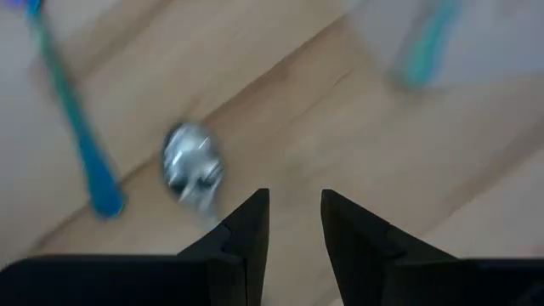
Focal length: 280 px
The gap from the gripper tips to the teal handle seen at [106, 195] is around 5.0 inches.
